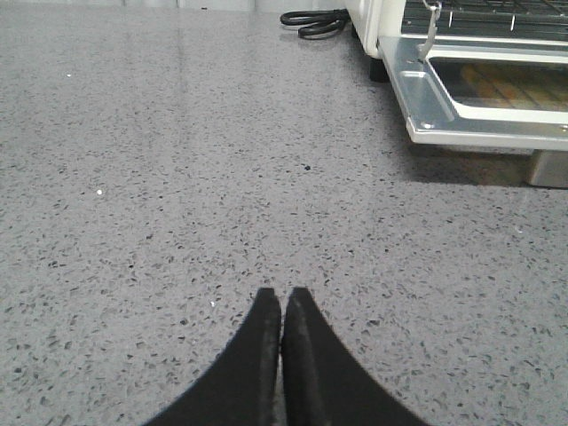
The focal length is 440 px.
Operator: Tell me: point x=551, y=147 or point x=150, y=343, which is nearer the camera?
Robot: Point x=150, y=343.
Operator: Give me the range from the camera to point x=481, y=223. Measure in cm.
Robot: 22.6 cm.
Operator: How far off is point x=216, y=255 from whoever took this picture in cm?
Robot: 19.9 cm.
Operator: is point x=3, y=372 nearer to camera compared to point x=371, y=30
Robot: Yes.
Operator: Range to point x=323, y=20 in cm?
Robot: 52.6 cm.
